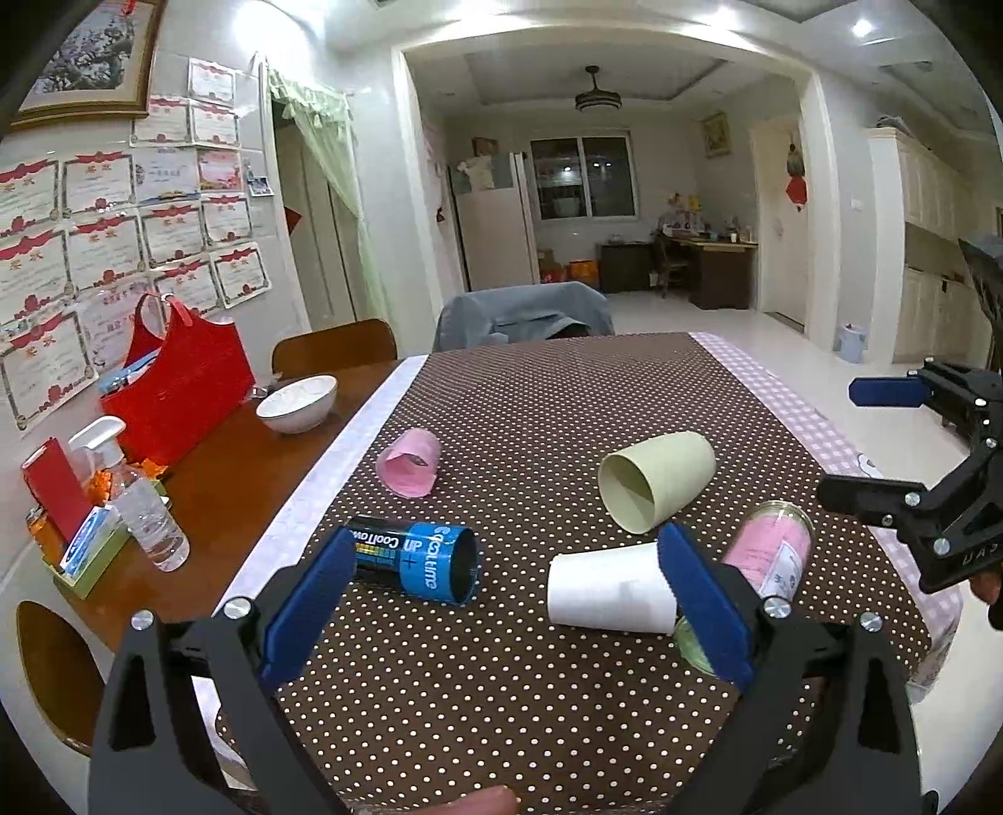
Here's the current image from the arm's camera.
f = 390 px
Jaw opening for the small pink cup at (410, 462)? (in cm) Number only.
6.9
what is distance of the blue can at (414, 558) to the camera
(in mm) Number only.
277
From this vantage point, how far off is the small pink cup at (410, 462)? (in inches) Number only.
16.9
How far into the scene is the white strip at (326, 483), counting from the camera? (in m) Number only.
0.481
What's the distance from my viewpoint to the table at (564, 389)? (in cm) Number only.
62.6
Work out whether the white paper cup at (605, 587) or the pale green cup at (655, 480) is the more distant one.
pale green cup
